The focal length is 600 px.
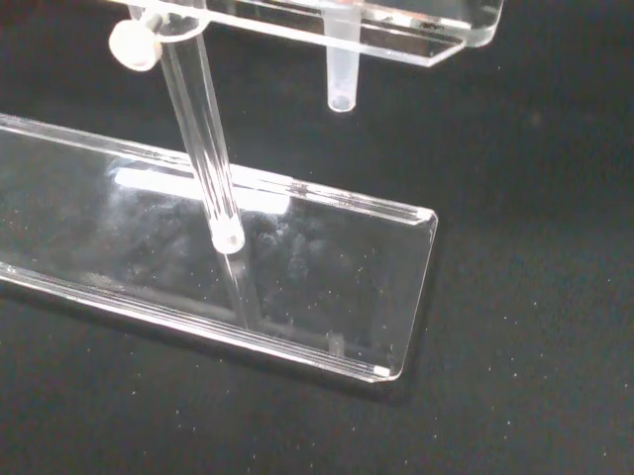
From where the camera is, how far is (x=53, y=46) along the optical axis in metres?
0.394

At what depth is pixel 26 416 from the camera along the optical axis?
259 mm

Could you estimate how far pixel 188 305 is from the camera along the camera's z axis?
28.7 centimetres

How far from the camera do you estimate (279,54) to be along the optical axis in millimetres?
387

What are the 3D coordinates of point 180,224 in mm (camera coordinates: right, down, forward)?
(-72, -7, 312)

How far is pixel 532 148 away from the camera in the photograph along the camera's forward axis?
341mm

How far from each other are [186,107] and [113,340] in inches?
4.85

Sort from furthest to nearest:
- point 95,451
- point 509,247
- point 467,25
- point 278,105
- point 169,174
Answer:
1. point 278,105
2. point 169,174
3. point 509,247
4. point 95,451
5. point 467,25

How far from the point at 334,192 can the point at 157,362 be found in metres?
0.125

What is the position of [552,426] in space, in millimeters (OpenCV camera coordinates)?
(97, 79, 255)

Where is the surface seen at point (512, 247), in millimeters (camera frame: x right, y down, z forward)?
(97, 5, 305)

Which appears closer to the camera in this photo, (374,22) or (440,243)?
(374,22)

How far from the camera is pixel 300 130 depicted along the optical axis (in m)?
0.351

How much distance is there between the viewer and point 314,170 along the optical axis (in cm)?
33.4

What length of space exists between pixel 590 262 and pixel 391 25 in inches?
8.32

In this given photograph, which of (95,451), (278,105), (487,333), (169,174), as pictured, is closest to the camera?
(95,451)

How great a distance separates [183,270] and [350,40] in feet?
0.609

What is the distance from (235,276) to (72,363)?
0.267 ft

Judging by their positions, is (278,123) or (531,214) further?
(278,123)

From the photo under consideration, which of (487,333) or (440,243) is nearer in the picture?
(487,333)

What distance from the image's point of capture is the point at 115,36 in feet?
0.546

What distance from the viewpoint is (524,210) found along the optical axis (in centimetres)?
31.7

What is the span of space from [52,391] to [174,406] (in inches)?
2.15
